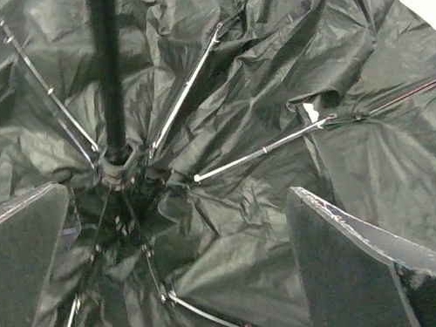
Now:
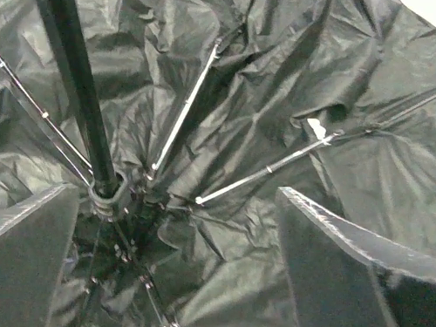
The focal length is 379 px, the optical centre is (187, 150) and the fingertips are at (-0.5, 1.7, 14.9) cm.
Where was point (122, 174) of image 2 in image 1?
[132, 146]
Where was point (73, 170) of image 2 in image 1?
[75, 146]
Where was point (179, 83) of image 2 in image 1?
[179, 65]
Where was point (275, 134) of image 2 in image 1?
[270, 117]
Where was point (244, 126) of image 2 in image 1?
[241, 108]
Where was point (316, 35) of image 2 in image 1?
[313, 24]
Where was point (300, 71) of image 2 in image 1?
[296, 58]
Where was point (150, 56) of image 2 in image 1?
[151, 38]
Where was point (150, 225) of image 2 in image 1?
[150, 200]
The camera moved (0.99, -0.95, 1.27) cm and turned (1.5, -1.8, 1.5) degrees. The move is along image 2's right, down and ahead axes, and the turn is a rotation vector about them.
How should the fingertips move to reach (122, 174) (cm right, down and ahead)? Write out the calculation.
In image 1: (132, 146)
Lens distortion: small
With the camera's turn undone = (132, 146) rotated by (-1.5, 1.8, -1.5) degrees = (144, 157)
Disparity in x = 144 - 122 = 22 px
Pixels from centre = 144 - 187 = -43 px
Depth = (focal length · move right - pixels from centre · move ahead) / disparity = (379 · 0.99 - (-43) · 1.27) / 22 = (375.21 - (-54.61)) / 22 = 429.82 / 22 = 19.5 cm
Right of the camera = (x - centre x) · depth / focal length = (122 - 187) · 19.5 / 379 = -3.3 cm
Down from the camera = (y - centre y) · depth / focal length = (174 - 150) · 19.5 / 379 = 1.2 cm
Offset = (right, down, depth) - fingertips = (-3.3, 1.2, 19.5) - (-0.5, 1.7, 14.9) = (-2.8, -0.5, 4.6) cm
Is that point where the fingertips would close? no
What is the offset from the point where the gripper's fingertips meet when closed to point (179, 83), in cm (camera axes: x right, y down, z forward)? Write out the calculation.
In image 1: (179, 65)
Lens distortion: small
With the camera's turn undone = (179, 65) rotated by (-1.5, 1.8, -1.5) degrees = (189, 75)
Disparity in x = 189 - 179 = 10 px
Pixels from centre = 189 - 187 = 2 px
Depth = (focal length · move right - pixels from centre · move ahead) / disparity = (379 · 0.99 - 2 · 1.27) / 10 = (375.21 - 2.54) / 10 = 372.67 / 10 = 37.3 cm
Right of the camera = (x - centre x) · depth / focal length = (179 - 187) · 37.3 / 379 = -0.8 cm
Down from the camera = (y - centre y) · depth / focal length = (83 - 150) · 37.3 / 379 = -6.6 cm
Offset = (right, down, depth) - fingertips = (-0.8, -6.6, 37.3) - (-0.5, 1.7, 14.9) = (-0.3, -8.3, 22.4) cm
Is that point where the fingertips would close? no
